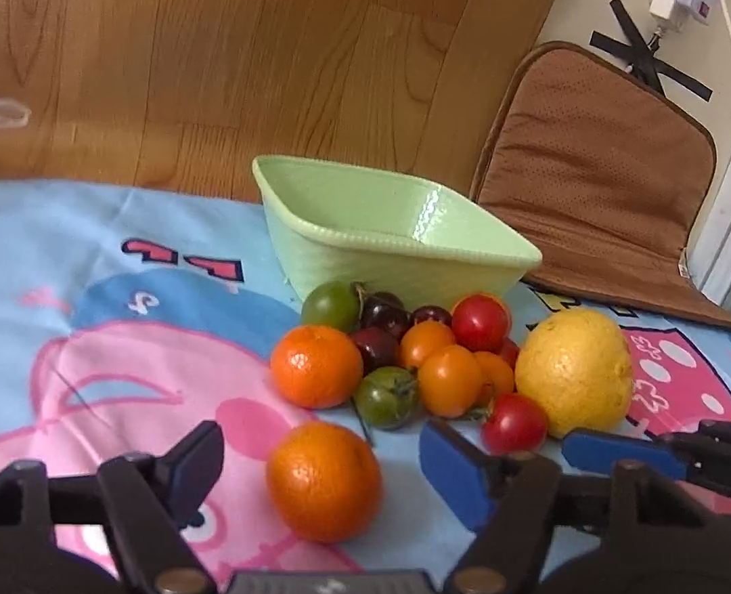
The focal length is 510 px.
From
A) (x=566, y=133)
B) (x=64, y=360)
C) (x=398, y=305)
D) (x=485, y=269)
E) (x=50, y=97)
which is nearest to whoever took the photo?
(x=64, y=360)

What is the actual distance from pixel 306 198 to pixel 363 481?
0.290 meters

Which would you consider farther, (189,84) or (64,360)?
(189,84)

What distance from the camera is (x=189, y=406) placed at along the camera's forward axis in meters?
0.196

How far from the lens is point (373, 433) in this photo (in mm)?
213

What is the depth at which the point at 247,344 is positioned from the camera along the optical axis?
242mm

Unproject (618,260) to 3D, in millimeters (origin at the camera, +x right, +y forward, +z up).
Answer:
(309, 561, 46)

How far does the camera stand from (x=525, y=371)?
237 millimetres

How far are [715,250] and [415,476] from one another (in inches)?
27.18

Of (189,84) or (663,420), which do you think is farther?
(189,84)

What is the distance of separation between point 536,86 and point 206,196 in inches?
13.61

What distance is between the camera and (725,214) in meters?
0.614

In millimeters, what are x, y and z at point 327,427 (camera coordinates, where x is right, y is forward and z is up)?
(-12, 160, -42)

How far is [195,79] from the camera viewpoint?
1.332 feet

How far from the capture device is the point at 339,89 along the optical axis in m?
0.446

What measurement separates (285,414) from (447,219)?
257 mm

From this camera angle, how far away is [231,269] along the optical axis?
0.309 m

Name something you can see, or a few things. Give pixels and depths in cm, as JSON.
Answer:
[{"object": "empty green bowl", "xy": [405, 248], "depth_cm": 26.2}, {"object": "big yellow citrus", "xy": [574, 373], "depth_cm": 22.1}, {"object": "loose orange", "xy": [324, 481], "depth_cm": 14.6}, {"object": "brown cushion", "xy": [595, 186], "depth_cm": 54.5}]
